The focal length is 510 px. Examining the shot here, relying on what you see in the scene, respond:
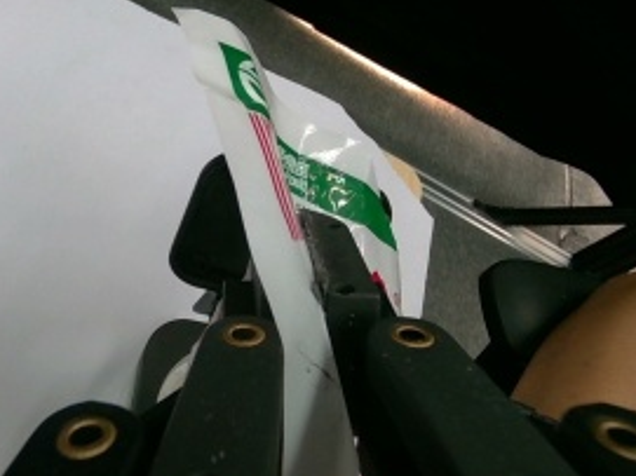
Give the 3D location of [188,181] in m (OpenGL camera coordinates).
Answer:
(-0.090, 0.039, -0.347)

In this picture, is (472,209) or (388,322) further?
(472,209)

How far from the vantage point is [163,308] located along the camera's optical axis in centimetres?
29.7

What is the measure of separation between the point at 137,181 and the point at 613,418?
31.2 centimetres

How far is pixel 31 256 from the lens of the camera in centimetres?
27.5

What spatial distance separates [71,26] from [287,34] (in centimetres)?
122.4

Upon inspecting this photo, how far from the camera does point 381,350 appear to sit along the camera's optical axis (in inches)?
2.81

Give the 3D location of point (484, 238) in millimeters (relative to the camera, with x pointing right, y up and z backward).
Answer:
(457, 2, -1489)

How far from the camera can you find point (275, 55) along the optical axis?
144.2cm

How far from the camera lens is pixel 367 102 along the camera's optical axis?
5.008ft

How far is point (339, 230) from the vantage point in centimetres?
11.1

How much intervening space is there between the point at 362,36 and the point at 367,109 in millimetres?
228

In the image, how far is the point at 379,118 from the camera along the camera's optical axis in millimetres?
1518

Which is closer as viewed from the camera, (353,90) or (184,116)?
(184,116)

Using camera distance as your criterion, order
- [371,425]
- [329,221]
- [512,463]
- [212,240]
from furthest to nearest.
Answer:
[212,240]
[329,221]
[371,425]
[512,463]

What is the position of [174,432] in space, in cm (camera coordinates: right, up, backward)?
(-1.5, -2.1, -5.4)

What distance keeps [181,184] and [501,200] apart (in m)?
1.42

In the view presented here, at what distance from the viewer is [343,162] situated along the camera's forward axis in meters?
0.14

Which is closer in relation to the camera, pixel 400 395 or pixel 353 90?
pixel 400 395

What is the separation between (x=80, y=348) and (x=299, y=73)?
1301 millimetres

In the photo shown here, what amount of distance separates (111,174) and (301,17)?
117.6cm

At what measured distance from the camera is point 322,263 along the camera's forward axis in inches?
3.67

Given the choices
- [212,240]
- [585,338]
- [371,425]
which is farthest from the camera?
[585,338]
